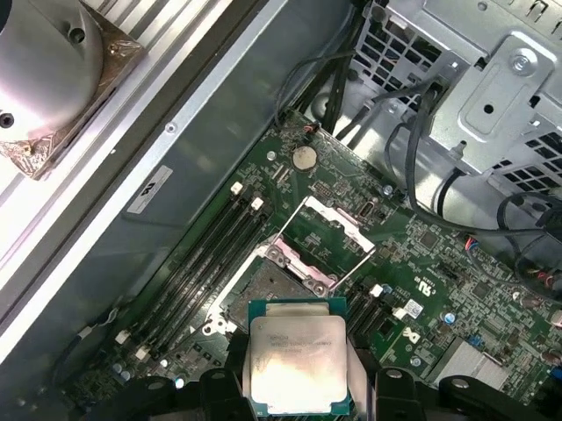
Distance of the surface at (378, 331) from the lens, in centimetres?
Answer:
27.0 centimetres
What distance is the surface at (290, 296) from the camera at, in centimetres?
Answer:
28.2 centimetres
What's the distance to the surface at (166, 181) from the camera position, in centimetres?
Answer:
19.2 centimetres
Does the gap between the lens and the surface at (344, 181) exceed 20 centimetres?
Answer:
yes
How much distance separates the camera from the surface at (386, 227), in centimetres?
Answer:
28.8 centimetres
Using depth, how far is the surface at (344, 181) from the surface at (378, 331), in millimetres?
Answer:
123 millimetres
